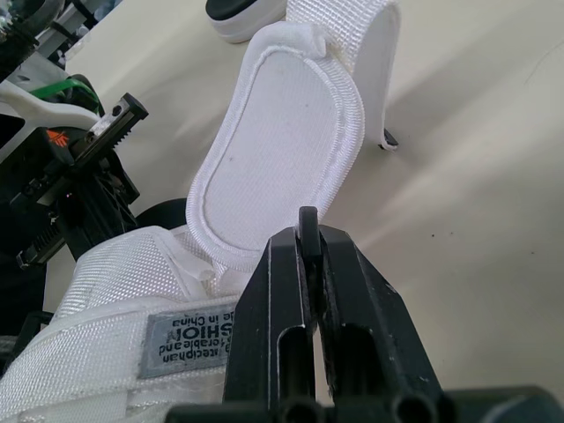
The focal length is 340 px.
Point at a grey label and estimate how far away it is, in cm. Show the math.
Location: (190, 339)
Opposite edges: (183, 312), (191, 369)
Apparent span = sqrt((191 - 183)**2 + (369 - 312)**2) = 58 px
Physical span ~ 1.6 cm
Depth = focal length * physical span / apparent span = 340 * 1.6 / 58 = 9.4 cm
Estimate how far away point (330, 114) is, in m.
0.117
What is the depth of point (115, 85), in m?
0.399
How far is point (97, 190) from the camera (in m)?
0.170
